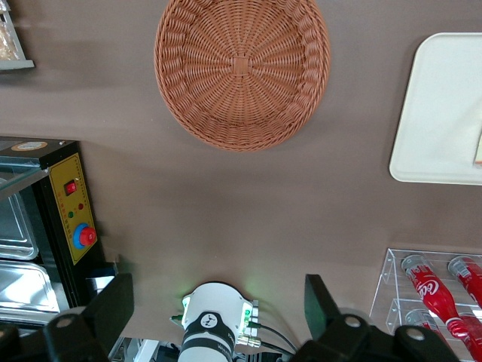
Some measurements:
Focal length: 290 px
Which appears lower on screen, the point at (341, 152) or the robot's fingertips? The robot's fingertips
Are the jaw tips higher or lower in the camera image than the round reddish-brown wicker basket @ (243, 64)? Lower
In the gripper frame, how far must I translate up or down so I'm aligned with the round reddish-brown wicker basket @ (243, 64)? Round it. Up: 21 cm
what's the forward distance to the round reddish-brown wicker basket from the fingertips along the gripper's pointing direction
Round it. About 40 cm
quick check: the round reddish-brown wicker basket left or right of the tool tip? Right
